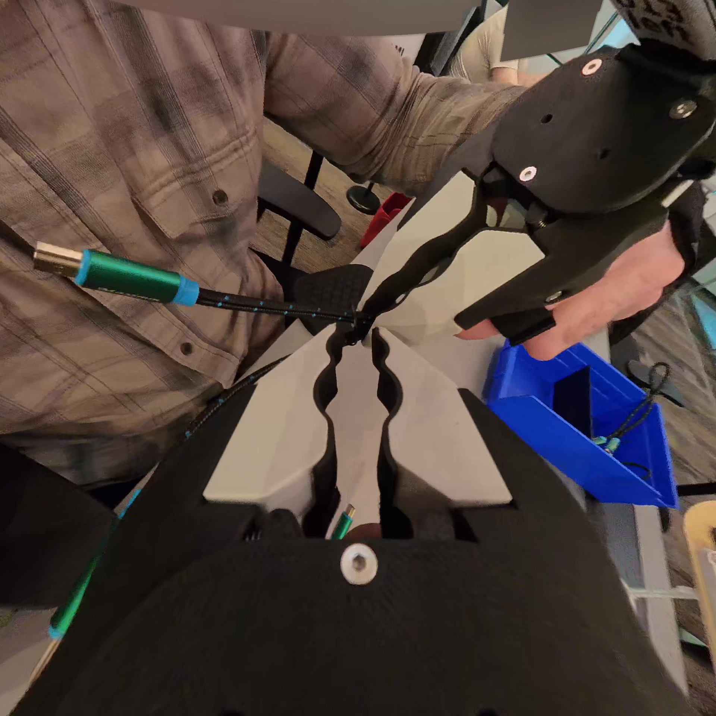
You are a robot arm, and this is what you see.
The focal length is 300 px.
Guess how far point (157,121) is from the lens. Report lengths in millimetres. Around 208 mm
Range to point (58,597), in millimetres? Around 226 mm
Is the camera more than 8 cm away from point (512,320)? Yes
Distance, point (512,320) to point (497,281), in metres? Around 0.03 m
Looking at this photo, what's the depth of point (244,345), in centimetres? Around 37 cm
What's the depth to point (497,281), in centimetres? Around 12 cm
